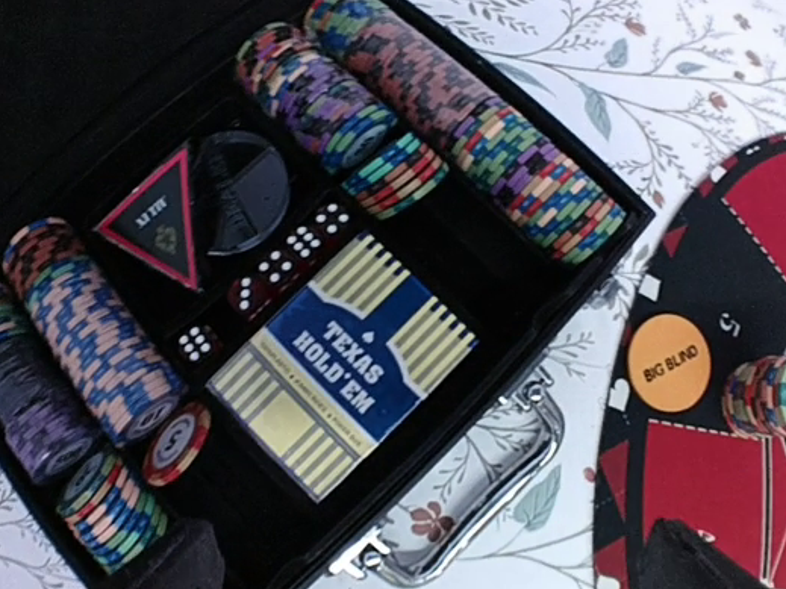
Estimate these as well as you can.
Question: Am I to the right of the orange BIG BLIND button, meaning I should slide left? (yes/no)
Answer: no

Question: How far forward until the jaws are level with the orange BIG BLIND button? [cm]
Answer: 13.5 cm

